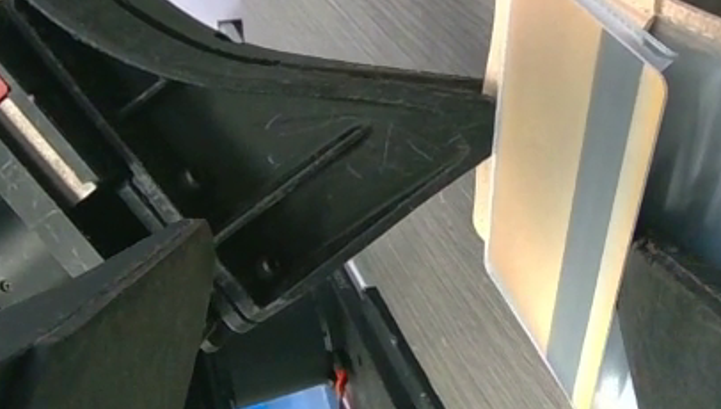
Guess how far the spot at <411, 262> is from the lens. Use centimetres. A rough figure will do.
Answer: approximately 30cm
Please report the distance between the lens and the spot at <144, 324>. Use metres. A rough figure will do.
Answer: approximately 0.12m
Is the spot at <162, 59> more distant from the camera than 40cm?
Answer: no
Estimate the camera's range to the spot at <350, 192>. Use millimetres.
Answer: approximately 193mm
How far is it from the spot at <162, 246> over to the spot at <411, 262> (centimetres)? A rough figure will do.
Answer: approximately 18cm
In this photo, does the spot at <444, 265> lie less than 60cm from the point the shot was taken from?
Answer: yes
